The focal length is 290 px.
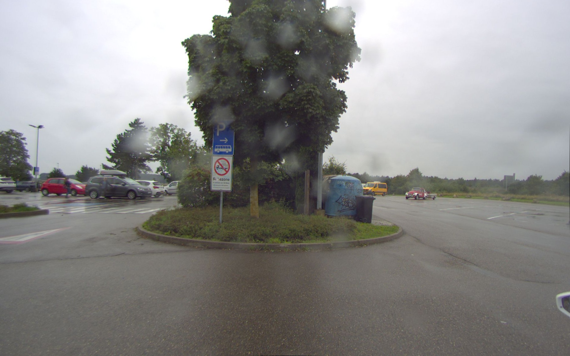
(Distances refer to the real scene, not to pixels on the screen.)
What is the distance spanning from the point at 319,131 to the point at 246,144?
1956 mm

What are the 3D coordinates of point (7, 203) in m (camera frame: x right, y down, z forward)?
(-11.74, 0.95, 12.28)

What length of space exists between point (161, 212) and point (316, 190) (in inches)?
220

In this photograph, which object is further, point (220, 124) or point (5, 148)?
point (5, 148)

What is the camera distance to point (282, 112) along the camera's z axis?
8.57 meters

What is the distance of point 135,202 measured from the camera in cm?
2205

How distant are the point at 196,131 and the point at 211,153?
665 mm

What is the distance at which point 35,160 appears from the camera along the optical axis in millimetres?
39304

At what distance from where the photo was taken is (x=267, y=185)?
1341cm

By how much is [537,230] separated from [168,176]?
6664 centimetres

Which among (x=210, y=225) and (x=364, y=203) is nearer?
(x=210, y=225)

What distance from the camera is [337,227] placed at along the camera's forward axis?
7493 mm

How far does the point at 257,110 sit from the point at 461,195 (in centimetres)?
6025

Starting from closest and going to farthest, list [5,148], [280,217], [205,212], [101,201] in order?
[280,217], [205,212], [101,201], [5,148]

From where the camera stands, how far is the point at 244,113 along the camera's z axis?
725 cm

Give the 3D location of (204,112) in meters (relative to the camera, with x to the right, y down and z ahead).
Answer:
(-2.09, -1.65, 7.44)

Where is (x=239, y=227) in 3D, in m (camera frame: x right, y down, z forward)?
(-1.13, 1.09, 6.94)

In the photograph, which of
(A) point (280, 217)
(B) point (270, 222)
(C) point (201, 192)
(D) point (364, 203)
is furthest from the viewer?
(C) point (201, 192)

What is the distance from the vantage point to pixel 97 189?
21344 mm

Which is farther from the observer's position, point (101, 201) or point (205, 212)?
point (101, 201)

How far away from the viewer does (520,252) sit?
6.78 m

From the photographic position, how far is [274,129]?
9.04m

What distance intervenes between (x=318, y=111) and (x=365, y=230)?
3.64m
